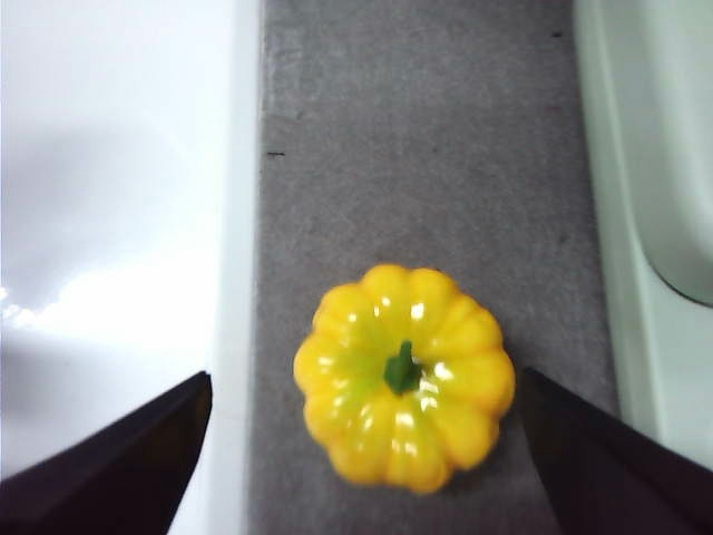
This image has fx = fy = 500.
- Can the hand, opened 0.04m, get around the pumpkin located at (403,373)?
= no
